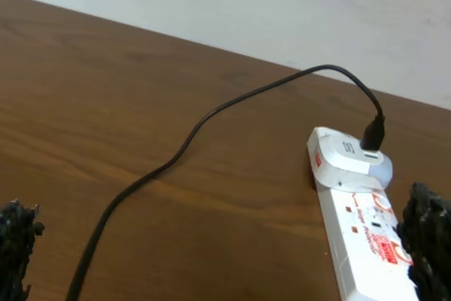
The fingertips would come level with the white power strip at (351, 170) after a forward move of 20 centimeters.
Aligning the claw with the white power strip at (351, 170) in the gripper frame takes 13 centimeters right and 13 centimeters down.
